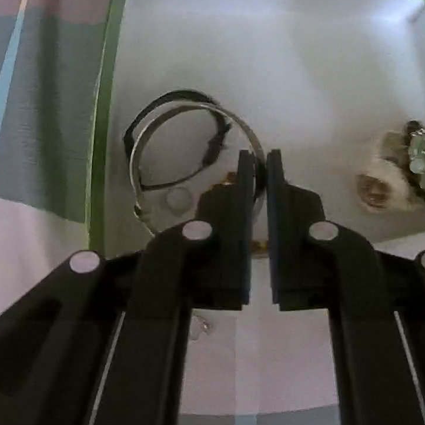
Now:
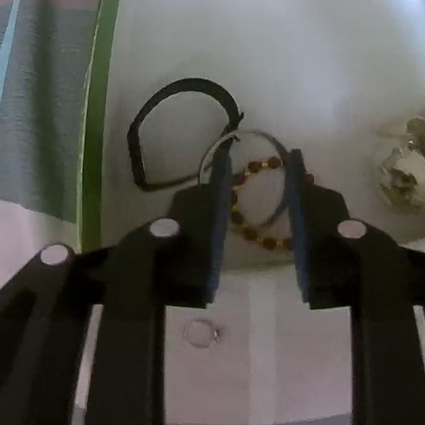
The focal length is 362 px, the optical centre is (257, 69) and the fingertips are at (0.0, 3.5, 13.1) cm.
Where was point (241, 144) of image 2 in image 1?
[227, 153]
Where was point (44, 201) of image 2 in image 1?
[47, 201]
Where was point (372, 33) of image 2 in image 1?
[354, 52]
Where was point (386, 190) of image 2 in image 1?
[363, 197]
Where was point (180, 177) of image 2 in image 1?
[171, 180]
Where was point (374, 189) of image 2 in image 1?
[352, 196]
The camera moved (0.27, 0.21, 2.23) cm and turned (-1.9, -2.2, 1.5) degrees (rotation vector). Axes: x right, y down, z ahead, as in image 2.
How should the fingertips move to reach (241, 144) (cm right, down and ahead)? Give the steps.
Match in image 1: (227, 153)
Lens distortion: small
With the camera's turn undone = (227, 153) rotated by (1.9, 2.2, -1.5) degrees = (243, 141)
Shift in y = 141 - 144 = -3 px, too small to triangulate
Estimated depth ~ 22.6 cm
Right of the camera = (x - centre x) * depth / focal length = (241 - 257) * 22.6 / 362 = -1.0 cm
Down from the camera = (y - centre y) * depth / focal length = (144 - 69) * 22.6 / 362 = 4.7 cm
From the fingertips = (right, down, depth) - fingertips = (-1.0, 4.7, 22.6) - (0.0, 3.5, 13.1) = (-1.0, 1.2, 9.5) cm
Would the fingertips close on that exact spot? no
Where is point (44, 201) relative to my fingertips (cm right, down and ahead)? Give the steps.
Match in image 1: (47, 201)
Lens distortion: significant, but it mostly cancels in the depth
With the camera's turn undone = (47, 201) rotated by (1.9, 2.2, -1.5) degrees = (71, 190)
Shift in x = 71 - 44 = 27 px
Pixels from centre = 71 - 257 = -186 px
Depth = (focal length * move right - pixels from centre * move ahead) / shift = (362 * 0.27 - (-186) * 2.23) / 27 = (97.74 - (-414.78)) / 27 = 512.52 / 27 = 19.0 cm
Right of the camera ~ -13.5 cm
Down from the camera ~ 8.4 cm
From the fingertips = (right, down, depth) - fingertips = (-13.5, 8.4, 19.0) - (0.0, 3.5, 13.1) = (-13.5, 4.9, 5.9) cm
Would the fingertips close on that exact spot? no
